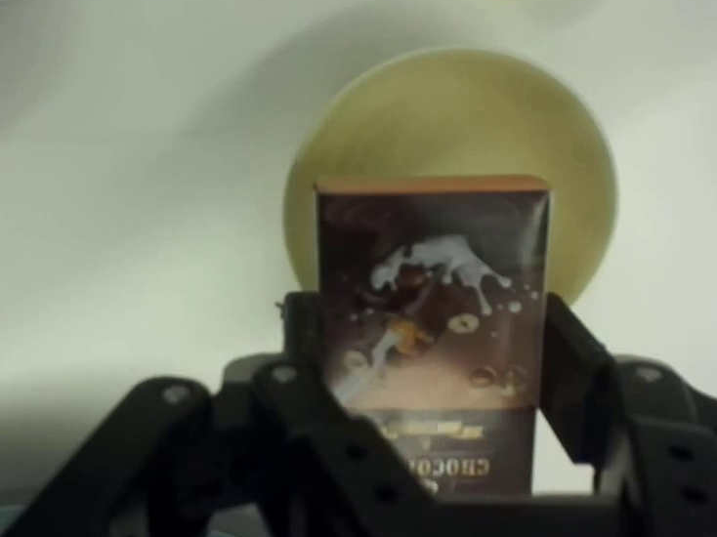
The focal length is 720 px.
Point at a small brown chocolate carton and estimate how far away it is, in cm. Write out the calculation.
Position in the image: (431, 246)
Edges: (325, 339), (541, 336)
Apparent span = sqrt((541 - 325)**2 + (339 - 336)**2) = 216 px
Real span ~ 4.4 cm
Depth = focal length * real span / apparent span = 720 * 4.4 / 216 = 14.7 cm
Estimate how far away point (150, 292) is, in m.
0.220
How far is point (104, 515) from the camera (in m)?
0.091
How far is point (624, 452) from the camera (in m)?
0.100
